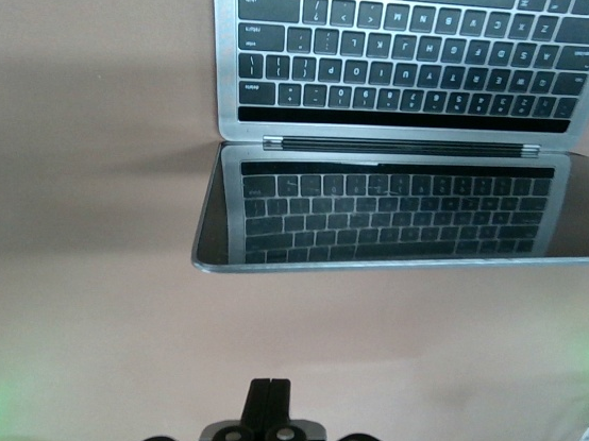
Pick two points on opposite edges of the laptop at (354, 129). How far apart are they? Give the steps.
True span ≈ 30.6 cm
Endpoints: (219, 129), (583, 129)
Span in pixels = 583 - 219 = 364 px
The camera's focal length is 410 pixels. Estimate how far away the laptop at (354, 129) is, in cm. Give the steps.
Depth = focal length · true span / span in pixels = 410 · 30.6 / 364 = 34.5 cm
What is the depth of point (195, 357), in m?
0.446
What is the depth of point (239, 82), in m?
0.296
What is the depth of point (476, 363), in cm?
51.1
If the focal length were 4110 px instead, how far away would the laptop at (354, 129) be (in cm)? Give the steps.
Depth = focal length · true span / span in pixels = 4110 · 30.6 / 364 = 345.5 cm
